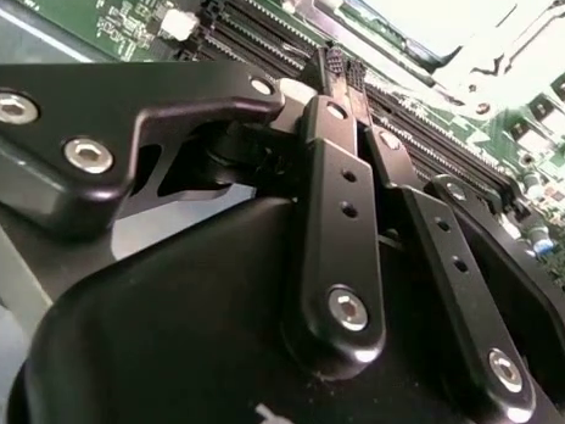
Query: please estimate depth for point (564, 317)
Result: Approx. 10.2 centimetres
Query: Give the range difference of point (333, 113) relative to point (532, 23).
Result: Approx. -2.3 centimetres
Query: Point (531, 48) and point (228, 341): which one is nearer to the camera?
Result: Point (228, 341)
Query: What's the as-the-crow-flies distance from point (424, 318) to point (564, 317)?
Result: Approx. 3.7 centimetres
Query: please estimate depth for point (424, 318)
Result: Approx. 8.8 centimetres
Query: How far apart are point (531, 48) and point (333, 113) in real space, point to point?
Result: Approx. 8.0 centimetres
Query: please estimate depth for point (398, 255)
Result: Approx. 10.2 centimetres
